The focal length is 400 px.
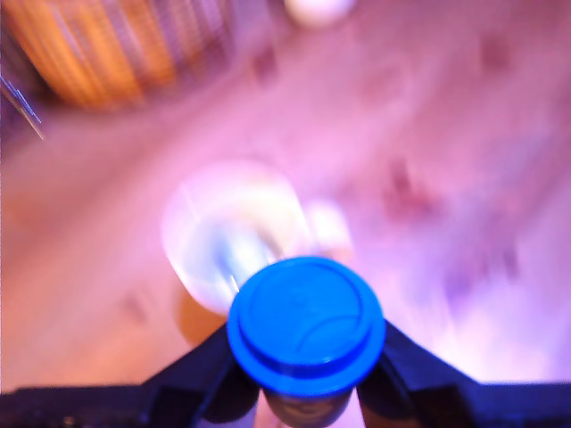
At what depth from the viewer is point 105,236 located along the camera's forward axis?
345 millimetres

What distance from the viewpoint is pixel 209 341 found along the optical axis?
0.329ft

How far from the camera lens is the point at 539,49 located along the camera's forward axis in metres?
0.401

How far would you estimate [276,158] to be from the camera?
14.52 inches

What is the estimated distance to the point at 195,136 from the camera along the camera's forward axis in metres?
0.393

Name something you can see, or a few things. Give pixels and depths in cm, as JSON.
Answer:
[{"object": "small blue plastic capsule", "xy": [306, 322], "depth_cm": 8.0}]

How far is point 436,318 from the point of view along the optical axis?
281 mm

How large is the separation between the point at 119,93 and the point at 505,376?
399 mm

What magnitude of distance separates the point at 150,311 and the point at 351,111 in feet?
0.827

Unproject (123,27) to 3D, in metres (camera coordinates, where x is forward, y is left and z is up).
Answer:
(0.343, 0.135, 0.158)

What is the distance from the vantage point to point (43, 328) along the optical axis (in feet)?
1.011

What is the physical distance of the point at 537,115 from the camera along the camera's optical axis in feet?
1.180

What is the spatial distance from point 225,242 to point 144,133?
18.7 cm

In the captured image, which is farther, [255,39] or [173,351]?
[255,39]

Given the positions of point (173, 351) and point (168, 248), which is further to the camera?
point (168, 248)

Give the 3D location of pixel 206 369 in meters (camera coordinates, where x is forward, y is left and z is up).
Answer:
(0.086, 0.016, -0.033)

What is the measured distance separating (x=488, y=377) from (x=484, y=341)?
0.023m

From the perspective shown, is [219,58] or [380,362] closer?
[380,362]
